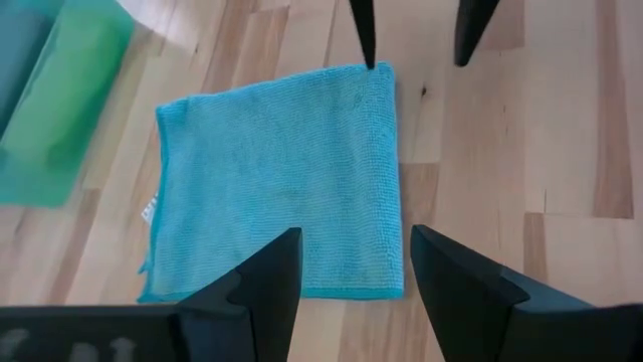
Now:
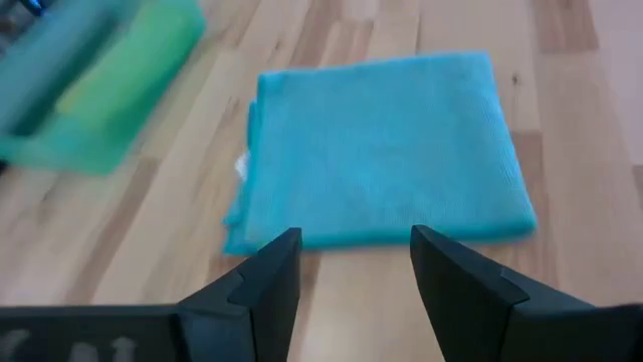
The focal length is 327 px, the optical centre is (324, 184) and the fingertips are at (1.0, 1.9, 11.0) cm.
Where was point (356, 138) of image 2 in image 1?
[252, 177]
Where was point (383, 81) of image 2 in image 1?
[279, 105]
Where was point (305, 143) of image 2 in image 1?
[206, 183]
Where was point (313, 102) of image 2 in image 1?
[214, 133]
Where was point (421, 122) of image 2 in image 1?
[312, 158]
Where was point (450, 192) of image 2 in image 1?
[330, 246]
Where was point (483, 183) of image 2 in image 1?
[361, 238]
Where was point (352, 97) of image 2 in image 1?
[250, 125]
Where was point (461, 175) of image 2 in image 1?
[342, 226]
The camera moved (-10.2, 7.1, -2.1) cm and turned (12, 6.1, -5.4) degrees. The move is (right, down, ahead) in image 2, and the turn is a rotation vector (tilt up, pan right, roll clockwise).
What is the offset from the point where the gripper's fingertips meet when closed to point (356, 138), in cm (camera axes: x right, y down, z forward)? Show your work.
Match in image 1: (252, 177)
Lens distortion: small
With the camera's turn undone = (252, 177) rotated by (-12, -6.1, 5.4) degrees = (211, 238)
Disparity in x = 211 - 356 = -145 px
Pixels from centre = 211 - 324 = -113 px
Depth = (focal length × move right - pixels from centre × move ahead) / disparity = (327 × (-10.2) - (-113) × (-2.1)) / (-145) = (-3335.4 - 237.3) / (-145) = -3572.7 / (-145) = 24.6 cm
Right of the camera = (x - centre x) × depth / focal length = (356 - 324) × 24.6 / 327 = 2.4 cm
Down from the camera = (y - centre y) × depth / focal length = (138 - 184) × 24.6 / 327 = -3.5 cm
Offset = (right, down, depth) - fingertips = (2.4, -3.5, 24.6) - (1.0, 1.9, 11.0) = (1.4, -5.4, 13.6) cm
Between the fingers? no
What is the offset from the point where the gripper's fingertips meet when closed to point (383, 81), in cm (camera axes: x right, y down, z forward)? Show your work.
Match in image 1: (279, 105)
Lens distortion: small
With the camera's turn undone = (279, 105) rotated by (-12, -6.1, 5.4) degrees = (249, 169)
Disparity in x = 249 - 383 = -134 px
Pixels from centre = 249 - 324 = -75 px
Depth = (focal length × move right - pixels from centre × move ahead) / disparity = (327 × (-10.2) - (-75) × (-2.1)) / (-134) = (-3335.4 - 157.5) / (-134) = -3492.9 / (-134) = 26.1 cm
Right of the camera = (x - centre x) × depth / focal length = (383 - 324) × 26.1 / 327 = 4.7 cm
Down from the camera = (y - centre y) × depth / focal length = (81 - 184) × 26.1 / 327 = -8.2 cm
Offset = (right, down, depth) - fingertips = (4.7, -8.2, 26.1) - (1.0, 1.9, 11.0) = (3.7, -10.1, 15.1) cm
Between the fingers? no
